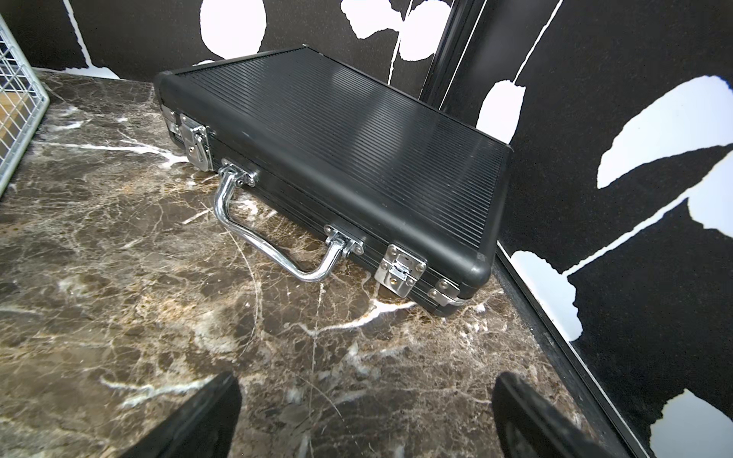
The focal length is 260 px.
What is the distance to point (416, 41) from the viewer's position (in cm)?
39.6

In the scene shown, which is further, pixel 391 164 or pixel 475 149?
pixel 475 149

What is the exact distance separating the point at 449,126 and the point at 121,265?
310 mm

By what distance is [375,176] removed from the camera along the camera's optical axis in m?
0.193

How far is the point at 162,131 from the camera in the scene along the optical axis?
26.5 cm

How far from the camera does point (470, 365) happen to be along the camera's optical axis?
0.186 meters

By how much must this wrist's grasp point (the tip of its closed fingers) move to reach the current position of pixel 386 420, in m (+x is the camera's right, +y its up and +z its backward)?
(0.014, -0.052, -0.058)

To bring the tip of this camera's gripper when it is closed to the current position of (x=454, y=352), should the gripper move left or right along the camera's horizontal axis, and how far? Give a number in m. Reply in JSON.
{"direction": "right", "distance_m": 0.067}

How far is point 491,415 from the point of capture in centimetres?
16.8

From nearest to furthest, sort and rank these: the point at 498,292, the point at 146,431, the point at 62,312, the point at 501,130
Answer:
the point at 146,431
the point at 62,312
the point at 498,292
the point at 501,130

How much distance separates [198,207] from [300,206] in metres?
0.091

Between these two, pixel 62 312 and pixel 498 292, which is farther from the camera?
pixel 498 292

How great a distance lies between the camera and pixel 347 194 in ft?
0.589

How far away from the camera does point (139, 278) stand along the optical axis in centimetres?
17.1

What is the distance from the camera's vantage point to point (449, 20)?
0.386 metres

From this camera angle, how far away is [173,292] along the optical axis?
0.558 feet

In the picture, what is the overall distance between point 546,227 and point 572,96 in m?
0.130

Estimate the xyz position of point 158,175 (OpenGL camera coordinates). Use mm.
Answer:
(-182, 50, -229)

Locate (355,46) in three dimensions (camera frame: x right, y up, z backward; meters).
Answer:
(-0.010, 0.258, -0.376)

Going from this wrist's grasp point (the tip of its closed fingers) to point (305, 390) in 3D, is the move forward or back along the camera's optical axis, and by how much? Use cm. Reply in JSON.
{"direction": "forward", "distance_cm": 5.8}

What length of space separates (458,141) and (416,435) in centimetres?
24.2

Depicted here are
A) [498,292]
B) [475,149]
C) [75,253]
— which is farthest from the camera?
[475,149]

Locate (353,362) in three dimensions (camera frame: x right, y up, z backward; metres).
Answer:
(-0.006, -0.078, -0.169)

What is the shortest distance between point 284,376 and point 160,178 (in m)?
0.196

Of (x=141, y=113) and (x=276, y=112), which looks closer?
(x=276, y=112)

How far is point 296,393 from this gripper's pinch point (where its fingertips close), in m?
0.077

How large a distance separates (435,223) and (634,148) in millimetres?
204
